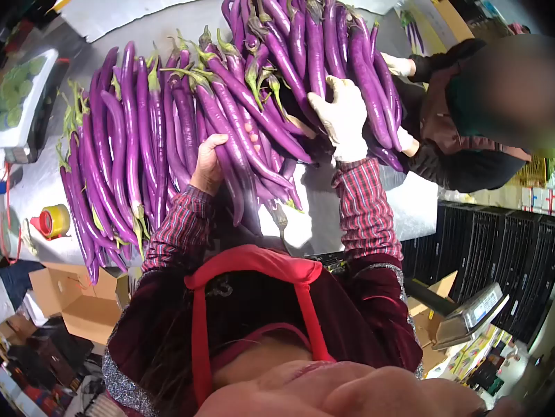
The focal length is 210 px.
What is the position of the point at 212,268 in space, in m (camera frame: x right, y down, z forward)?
(-0.090, 0.082, 0.276)

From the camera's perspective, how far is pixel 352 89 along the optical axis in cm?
33.3

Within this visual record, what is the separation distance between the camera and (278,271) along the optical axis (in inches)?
10.94

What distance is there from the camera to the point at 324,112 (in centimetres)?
34.0

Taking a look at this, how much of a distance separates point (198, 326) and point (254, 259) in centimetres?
12.5

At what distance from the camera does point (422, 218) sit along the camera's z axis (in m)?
0.665

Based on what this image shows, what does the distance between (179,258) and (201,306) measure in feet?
0.544

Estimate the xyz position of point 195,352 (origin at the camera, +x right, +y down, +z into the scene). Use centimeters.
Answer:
(-8.0, 14.1, 16.3)

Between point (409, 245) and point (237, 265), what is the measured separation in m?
1.680

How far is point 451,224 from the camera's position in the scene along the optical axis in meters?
1.048

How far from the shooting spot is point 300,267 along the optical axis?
0.307m

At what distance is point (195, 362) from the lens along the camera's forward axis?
0.504ft

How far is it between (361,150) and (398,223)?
0.428 meters

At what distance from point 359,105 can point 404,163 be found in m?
0.388

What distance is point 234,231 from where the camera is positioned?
57.6 centimetres

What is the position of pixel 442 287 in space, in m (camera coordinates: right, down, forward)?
(0.685, 0.322, 0.637)

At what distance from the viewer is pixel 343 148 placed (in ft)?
1.138
